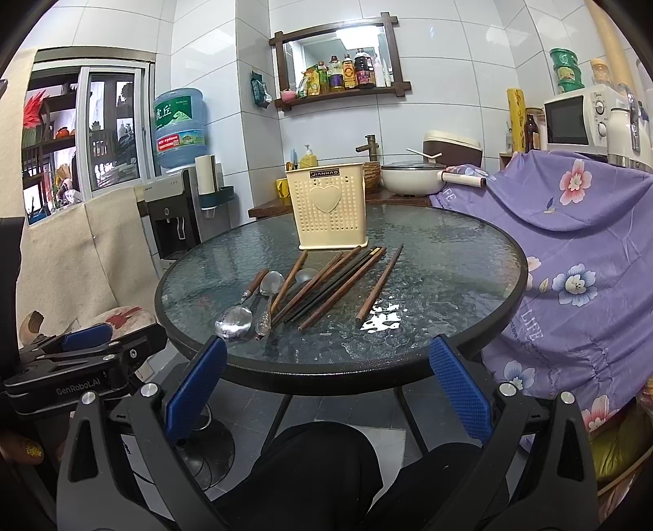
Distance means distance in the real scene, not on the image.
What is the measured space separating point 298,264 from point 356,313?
0.530 feet

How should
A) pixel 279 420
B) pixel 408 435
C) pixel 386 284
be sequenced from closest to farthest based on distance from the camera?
1. pixel 386 284
2. pixel 279 420
3. pixel 408 435

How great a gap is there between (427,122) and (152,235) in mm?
1580

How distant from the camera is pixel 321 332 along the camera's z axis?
0.838 feet

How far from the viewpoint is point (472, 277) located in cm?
31.6

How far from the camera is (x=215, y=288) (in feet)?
1.247

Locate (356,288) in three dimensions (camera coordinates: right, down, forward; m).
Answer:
(0.040, 0.034, 0.331)

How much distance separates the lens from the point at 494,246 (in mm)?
403

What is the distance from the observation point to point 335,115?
1.259m

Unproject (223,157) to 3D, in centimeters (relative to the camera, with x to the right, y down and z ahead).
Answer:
(-52.0, -52.9, 110.6)

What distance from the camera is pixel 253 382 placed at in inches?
8.35

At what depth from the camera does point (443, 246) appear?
431 mm

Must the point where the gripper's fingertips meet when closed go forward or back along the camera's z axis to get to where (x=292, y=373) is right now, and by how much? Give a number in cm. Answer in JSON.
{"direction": "forward", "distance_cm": 7.1}

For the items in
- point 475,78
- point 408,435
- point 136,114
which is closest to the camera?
point 408,435

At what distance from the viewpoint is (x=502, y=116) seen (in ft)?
3.206

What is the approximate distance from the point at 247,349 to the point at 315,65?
146.1 cm

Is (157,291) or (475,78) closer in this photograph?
(157,291)

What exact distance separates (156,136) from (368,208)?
103.7cm

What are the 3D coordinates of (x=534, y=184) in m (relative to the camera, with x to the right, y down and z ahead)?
(0.800, -0.304, 0.684)

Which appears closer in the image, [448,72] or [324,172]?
[324,172]

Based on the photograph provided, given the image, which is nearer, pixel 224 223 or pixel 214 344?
pixel 214 344

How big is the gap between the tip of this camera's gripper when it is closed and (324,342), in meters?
0.119

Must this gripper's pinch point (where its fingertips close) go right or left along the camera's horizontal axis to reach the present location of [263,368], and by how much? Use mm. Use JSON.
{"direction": "left", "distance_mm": 58}

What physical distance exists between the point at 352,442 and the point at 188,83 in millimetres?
1633

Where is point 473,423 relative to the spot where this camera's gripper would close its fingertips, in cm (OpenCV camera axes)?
(4.8, 1.7, -6.9)

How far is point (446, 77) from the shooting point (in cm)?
98.9

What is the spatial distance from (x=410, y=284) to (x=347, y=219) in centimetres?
18.4
